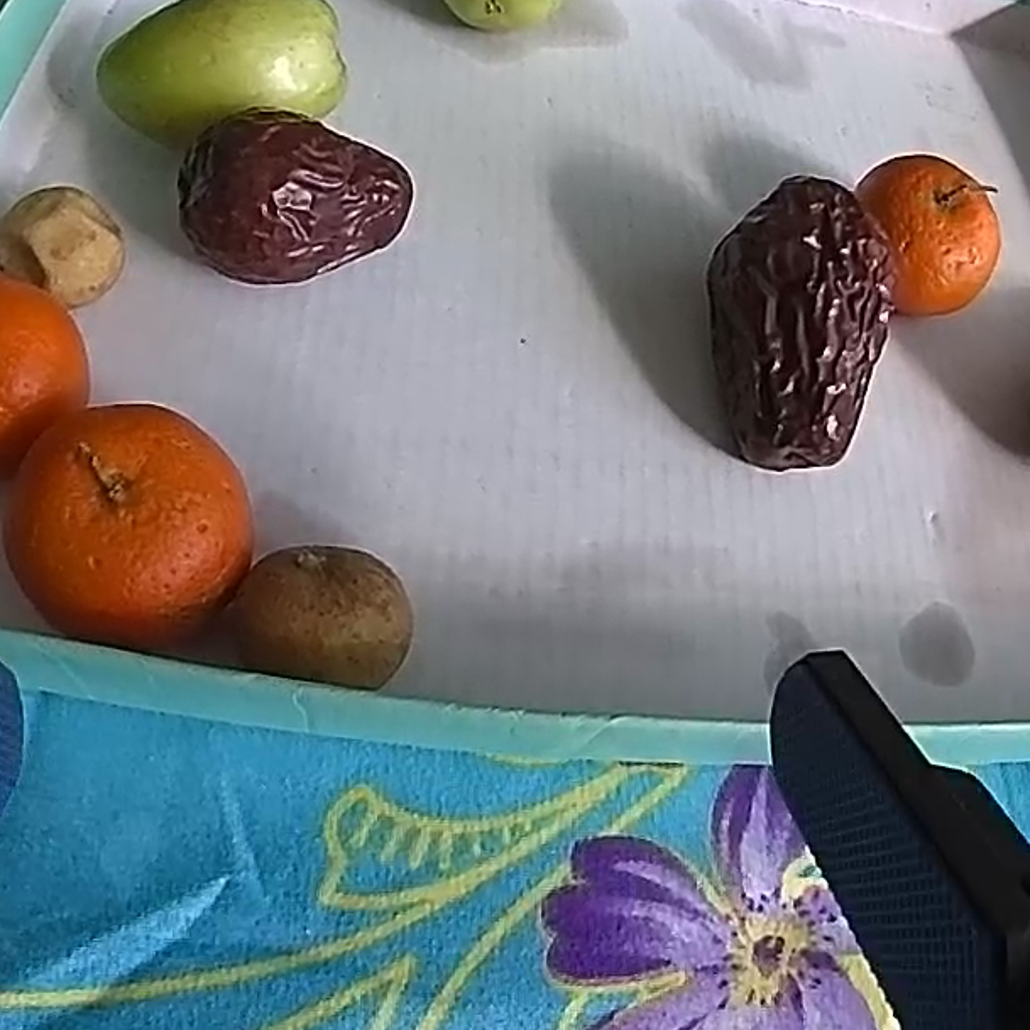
If a crop box centered on the dark wrinkled date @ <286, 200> were slid until it was centered on the brown fruit @ <802, 276>, would it slide right or left?
Right
If a laser pointer's dot moved from the brown fruit @ <802, 276> to the small orange @ <126, 528> on a screen displaying this picture, would it travel left or right?
Left
If this picture were rotated 180 degrees, would the small orange @ <126, 528> end up to the right or left of the dark wrinkled date?
Right
